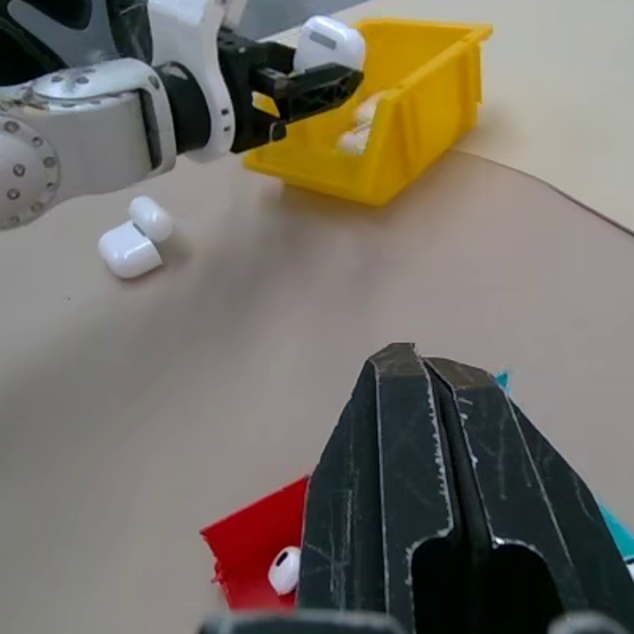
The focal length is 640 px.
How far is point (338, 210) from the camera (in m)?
0.439
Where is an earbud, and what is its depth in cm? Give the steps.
Location: (284, 572)
Edges: (282, 594), (285, 548)
Size in pixels = sqrt((285 - 282)^2 + (594 - 548)^2) = 46 px
Real size ≈ 1.7 cm
Distance = focal length * real size / size in pixels = 640 * 1.7 / 46 = 23.7 cm
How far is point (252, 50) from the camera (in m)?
0.356
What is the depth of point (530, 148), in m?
0.463
